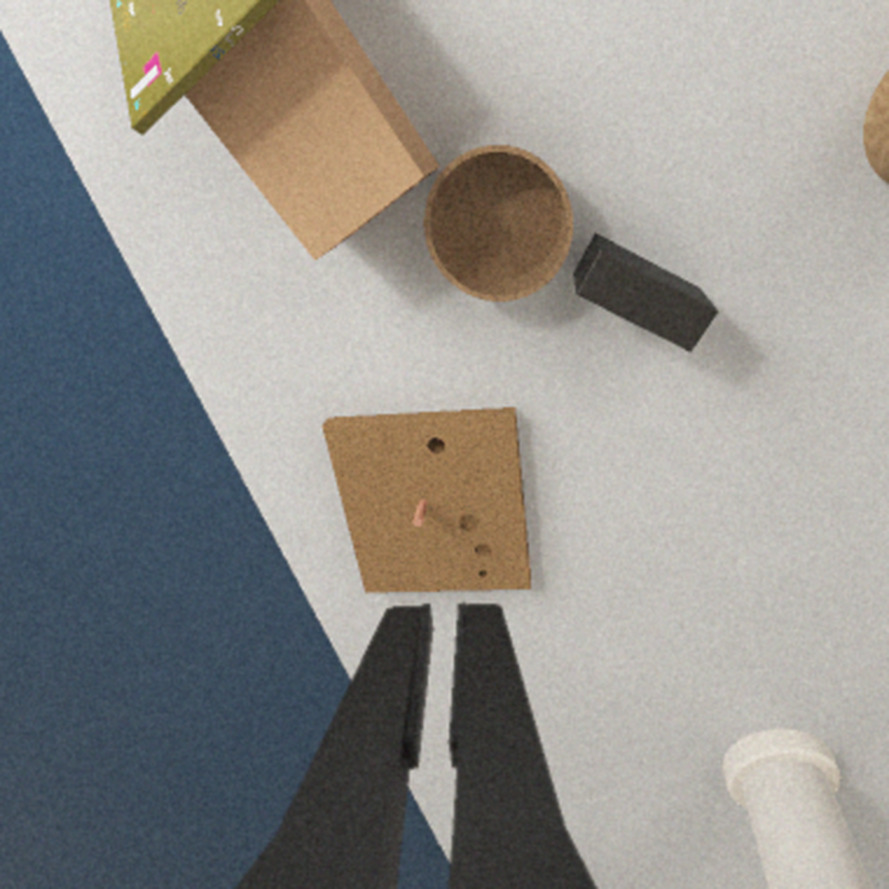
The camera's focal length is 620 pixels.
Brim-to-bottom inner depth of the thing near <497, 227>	25 mm
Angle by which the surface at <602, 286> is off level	0 degrees
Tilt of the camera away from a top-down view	30 degrees
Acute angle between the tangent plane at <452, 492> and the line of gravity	90 degrees
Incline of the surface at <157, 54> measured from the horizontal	46 degrees
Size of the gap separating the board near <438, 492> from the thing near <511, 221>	75 mm
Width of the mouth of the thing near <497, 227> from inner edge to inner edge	69 mm
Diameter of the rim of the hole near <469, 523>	14 mm
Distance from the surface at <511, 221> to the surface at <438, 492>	175 mm
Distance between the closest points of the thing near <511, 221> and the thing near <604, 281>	11 mm
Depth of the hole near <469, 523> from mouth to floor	4 mm
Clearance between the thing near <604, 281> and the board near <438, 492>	89 mm
